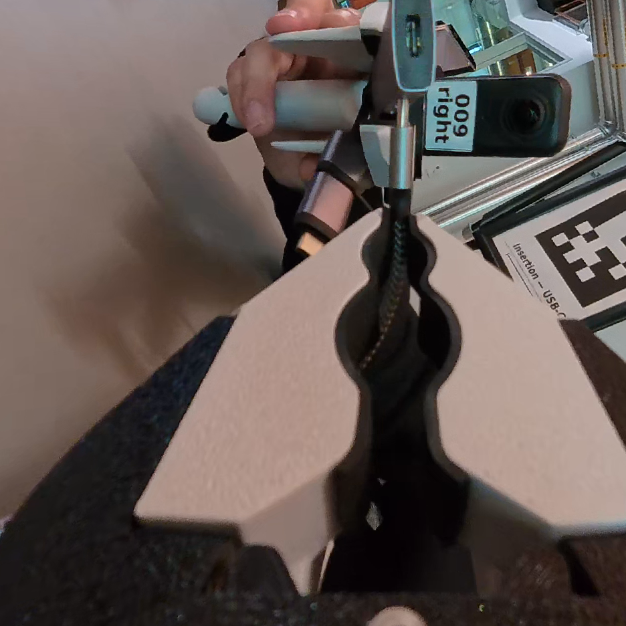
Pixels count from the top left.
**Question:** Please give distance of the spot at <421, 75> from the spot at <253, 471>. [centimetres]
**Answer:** 8.6 cm or so.

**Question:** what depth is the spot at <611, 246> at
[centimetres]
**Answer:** Close to 67.6 cm.

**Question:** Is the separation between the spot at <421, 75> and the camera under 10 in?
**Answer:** yep

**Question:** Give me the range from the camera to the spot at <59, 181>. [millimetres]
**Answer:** It's roughly 206 mm from the lens.

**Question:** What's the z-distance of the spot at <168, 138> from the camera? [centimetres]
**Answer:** It's 31.4 cm away.

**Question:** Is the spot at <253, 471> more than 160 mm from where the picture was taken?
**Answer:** nope

